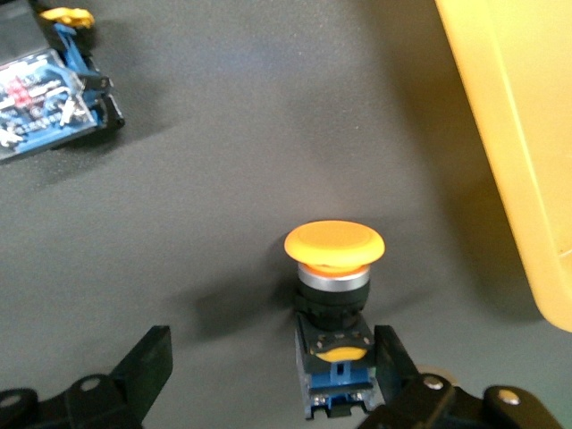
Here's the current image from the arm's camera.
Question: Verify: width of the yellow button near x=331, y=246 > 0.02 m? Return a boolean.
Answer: true

